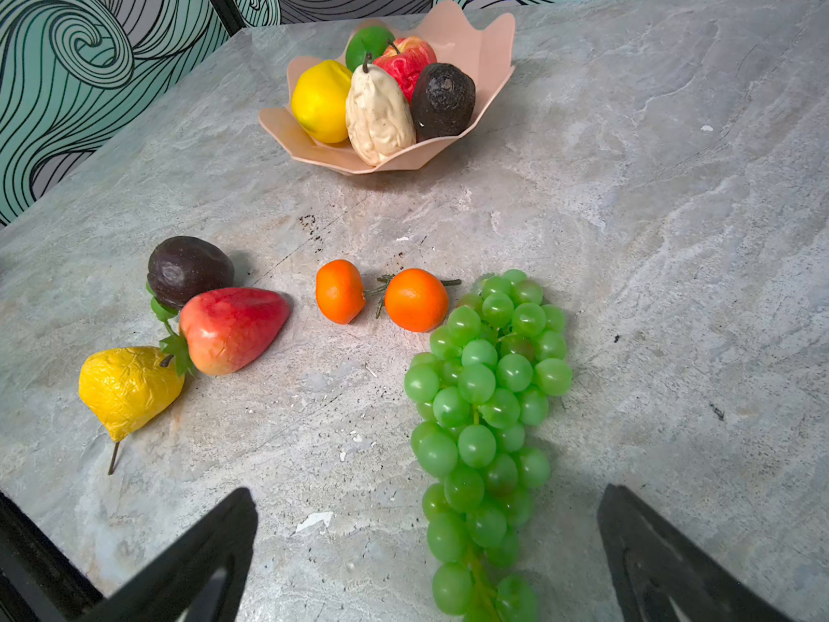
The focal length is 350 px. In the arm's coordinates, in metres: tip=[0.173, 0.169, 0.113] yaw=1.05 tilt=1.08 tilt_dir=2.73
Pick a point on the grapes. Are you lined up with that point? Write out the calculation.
Grapes: at (480, 398)
Spot straight below the gripper: (458, 528)
Gap right in the picture ≈ 0.017 m
Gap up in the picture ≈ 0.048 m
Picture right, in the arm's axes = (cos(yaw), sin(yaw)) = (cos(1.05), sin(1.05)) = (0.498, 0.867)
Picture up, in the arm's axes = (-sin(yaw), cos(yaw)) = (-0.867, 0.498)
Move = gap right × picture right + gap up × picture up = 0.017 × (0.498, 0.867) + 0.048 × (-0.867, 0.498) = (-0.033, 0.039) m
Goal = tip + move = (0.173, 0.169) + (-0.033, 0.039) = (0.140, 0.208) m
Length of the move = √((-0.033)² + 0.039²) = 0.051 m
Lined up (within 0.02 m)? 0.051 ≥ 0.02, so no
